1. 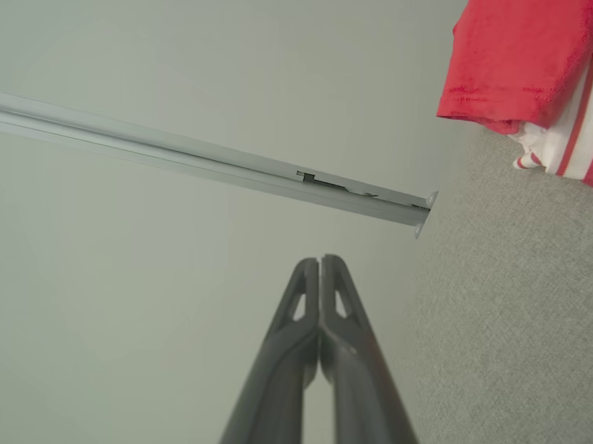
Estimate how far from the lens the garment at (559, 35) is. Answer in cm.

Around 18.7 cm

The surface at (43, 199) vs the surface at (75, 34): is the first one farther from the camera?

Yes

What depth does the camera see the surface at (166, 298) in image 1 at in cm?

Around 89.1 cm

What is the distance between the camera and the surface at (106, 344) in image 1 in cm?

Around 95.7 cm

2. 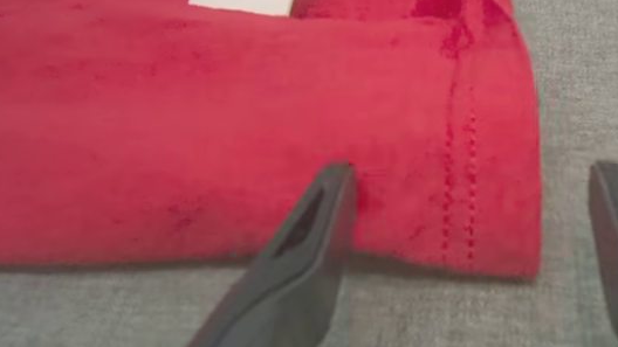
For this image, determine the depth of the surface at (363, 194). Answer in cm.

Around 11.2 cm

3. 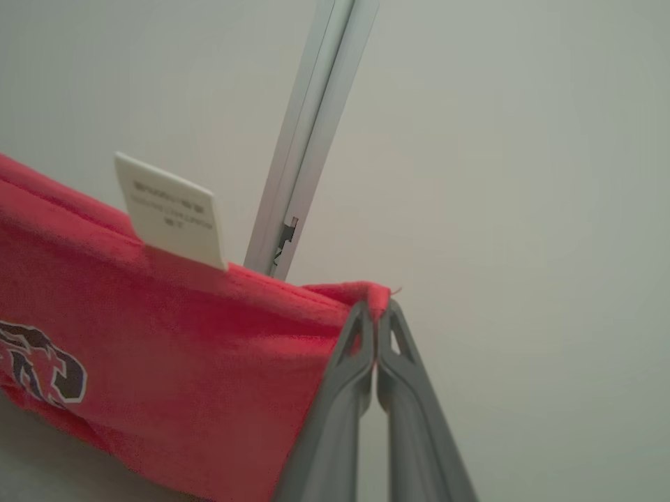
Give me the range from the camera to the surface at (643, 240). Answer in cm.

Around 35.8 cm

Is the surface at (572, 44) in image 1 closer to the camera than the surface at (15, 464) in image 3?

Yes

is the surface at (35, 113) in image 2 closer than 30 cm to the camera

Yes

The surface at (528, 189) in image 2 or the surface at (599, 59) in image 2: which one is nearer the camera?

The surface at (528, 189) in image 2

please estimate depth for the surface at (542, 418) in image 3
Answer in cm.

Around 41.2 cm

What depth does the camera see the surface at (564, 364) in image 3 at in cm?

Around 39.7 cm

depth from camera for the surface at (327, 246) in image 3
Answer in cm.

Around 47.6 cm

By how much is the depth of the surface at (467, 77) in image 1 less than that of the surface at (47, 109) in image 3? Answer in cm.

28.7 cm

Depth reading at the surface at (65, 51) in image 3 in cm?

Around 55.2 cm

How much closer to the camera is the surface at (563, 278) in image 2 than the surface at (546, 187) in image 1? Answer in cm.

12.3 cm

